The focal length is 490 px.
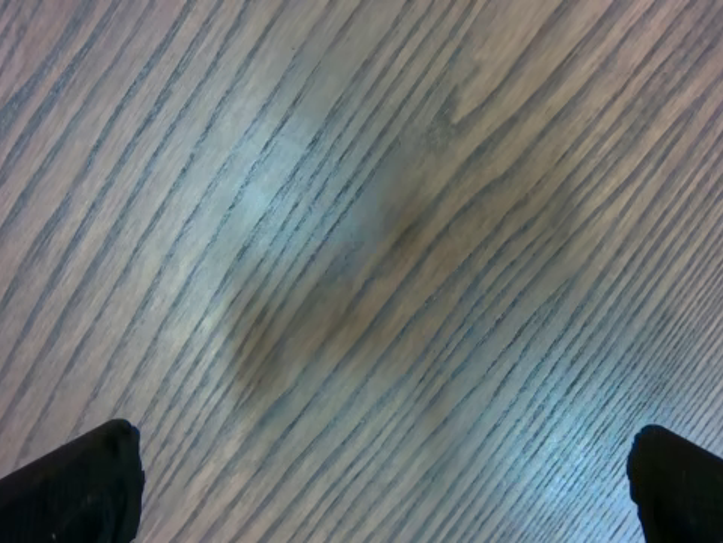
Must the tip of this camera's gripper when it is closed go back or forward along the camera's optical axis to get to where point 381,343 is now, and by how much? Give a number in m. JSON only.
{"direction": "forward", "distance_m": 0.078}

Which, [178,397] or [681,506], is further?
[178,397]

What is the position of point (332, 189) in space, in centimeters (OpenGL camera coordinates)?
(-1.0, 2.8, -16.7)

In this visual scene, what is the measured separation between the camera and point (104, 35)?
6.40 inches

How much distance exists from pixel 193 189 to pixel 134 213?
0.022 metres

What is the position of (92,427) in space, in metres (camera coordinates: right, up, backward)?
(-0.095, -0.055, -0.180)

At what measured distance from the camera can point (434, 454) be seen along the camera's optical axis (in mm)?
178

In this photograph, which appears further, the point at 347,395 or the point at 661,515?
the point at 347,395

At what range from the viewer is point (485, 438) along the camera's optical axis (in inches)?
6.94

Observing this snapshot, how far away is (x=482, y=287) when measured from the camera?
0.555 feet

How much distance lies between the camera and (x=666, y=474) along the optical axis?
0.262 feet

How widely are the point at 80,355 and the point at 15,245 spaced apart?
0.043 meters

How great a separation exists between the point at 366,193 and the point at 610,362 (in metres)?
0.107

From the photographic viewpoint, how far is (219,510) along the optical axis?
0.600 ft

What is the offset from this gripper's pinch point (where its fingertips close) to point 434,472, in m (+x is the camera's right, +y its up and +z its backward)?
(0.020, -0.040, -0.084)

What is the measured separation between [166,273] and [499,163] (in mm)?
120

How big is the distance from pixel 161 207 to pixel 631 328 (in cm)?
17.0

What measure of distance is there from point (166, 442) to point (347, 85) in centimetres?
14.0

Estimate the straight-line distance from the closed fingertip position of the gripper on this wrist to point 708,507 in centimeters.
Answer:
5.2

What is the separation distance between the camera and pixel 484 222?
0.166m

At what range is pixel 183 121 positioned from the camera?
165 mm

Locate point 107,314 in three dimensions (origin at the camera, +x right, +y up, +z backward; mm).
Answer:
(-87, -15, -174)

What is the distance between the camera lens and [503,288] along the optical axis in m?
0.169

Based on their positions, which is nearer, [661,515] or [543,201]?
[661,515]

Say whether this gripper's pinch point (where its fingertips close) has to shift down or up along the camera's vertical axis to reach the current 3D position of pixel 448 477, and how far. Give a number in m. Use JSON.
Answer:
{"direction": "down", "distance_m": 0.042}
